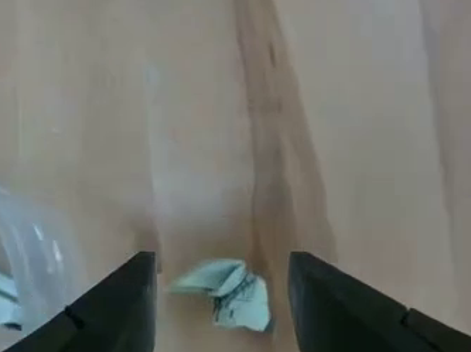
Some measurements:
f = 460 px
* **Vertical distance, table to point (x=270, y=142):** 0.0 in
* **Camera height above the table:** 5.8 in
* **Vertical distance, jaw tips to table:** 1.5 in
